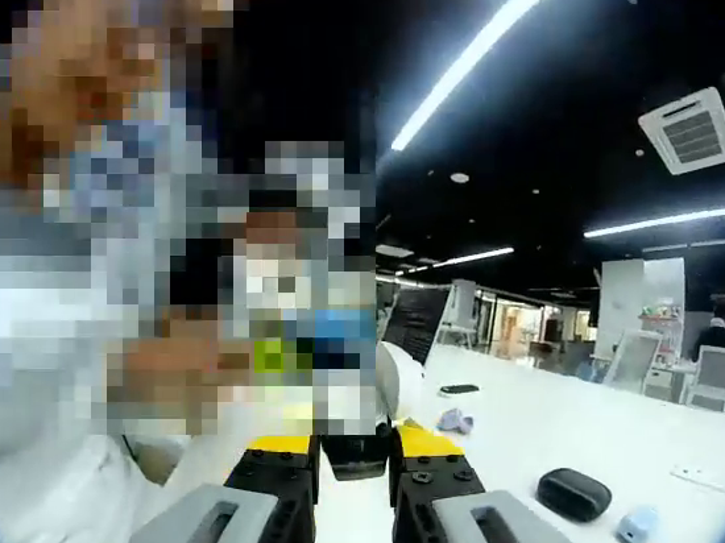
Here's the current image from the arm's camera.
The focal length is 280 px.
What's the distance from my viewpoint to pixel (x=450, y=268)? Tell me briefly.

About 17.4ft from the camera.

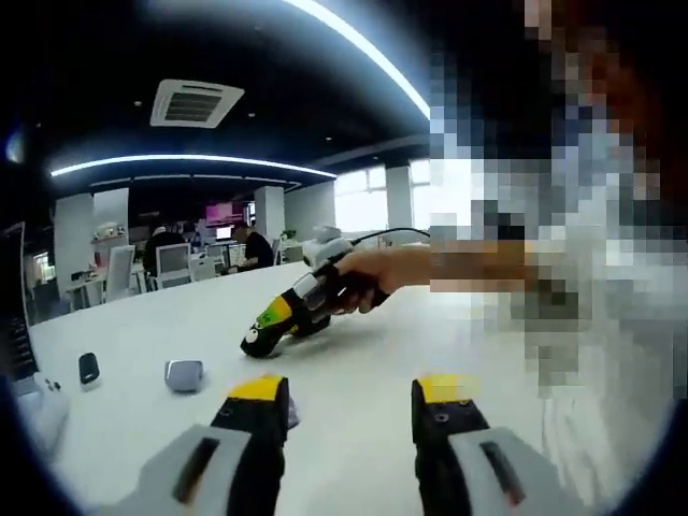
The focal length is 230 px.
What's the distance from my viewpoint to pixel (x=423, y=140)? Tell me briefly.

About 11.6ft from the camera.

